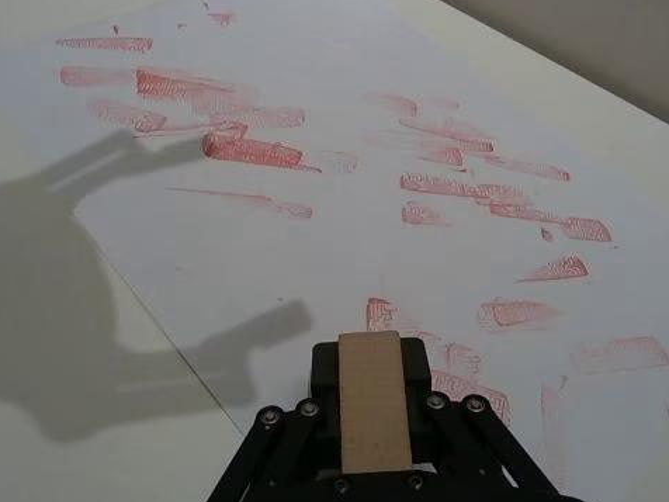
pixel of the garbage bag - can't see any garbage bag
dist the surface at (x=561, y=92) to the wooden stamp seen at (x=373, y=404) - 20 centimeters
